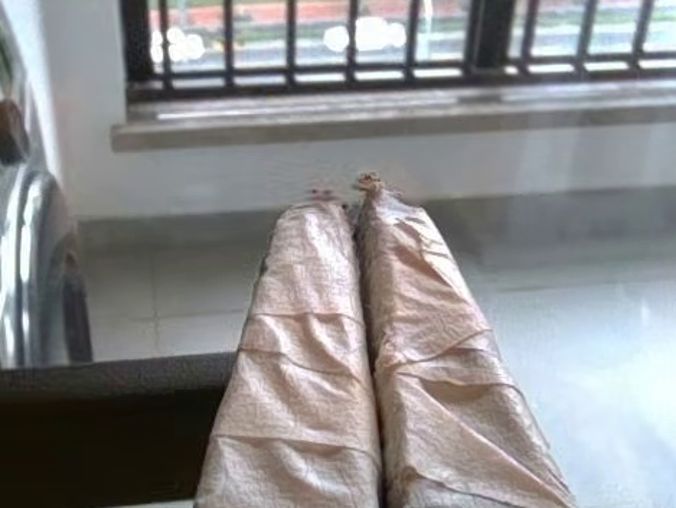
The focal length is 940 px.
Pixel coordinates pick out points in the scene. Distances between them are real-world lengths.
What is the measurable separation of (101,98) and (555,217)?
1.01 meters

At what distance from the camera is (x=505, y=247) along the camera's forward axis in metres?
2.11

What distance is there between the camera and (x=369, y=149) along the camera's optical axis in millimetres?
1905

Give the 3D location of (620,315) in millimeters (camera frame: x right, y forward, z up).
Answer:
(571, 1940, -127)

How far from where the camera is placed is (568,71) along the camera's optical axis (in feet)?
7.00

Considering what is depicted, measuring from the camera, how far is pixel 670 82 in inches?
85.04

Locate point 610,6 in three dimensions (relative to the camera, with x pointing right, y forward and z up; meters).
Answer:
(0.582, 2.068, 0.526)

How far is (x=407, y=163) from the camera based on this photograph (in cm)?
194.3

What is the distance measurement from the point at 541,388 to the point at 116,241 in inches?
34.94

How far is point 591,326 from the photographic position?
1897 millimetres

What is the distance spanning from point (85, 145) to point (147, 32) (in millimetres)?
264

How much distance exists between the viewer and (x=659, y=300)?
198.8cm

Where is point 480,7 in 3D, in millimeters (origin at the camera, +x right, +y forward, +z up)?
(295, 1985, 506)

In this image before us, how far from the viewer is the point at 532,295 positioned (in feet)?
6.46

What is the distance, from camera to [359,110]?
192.1 centimetres
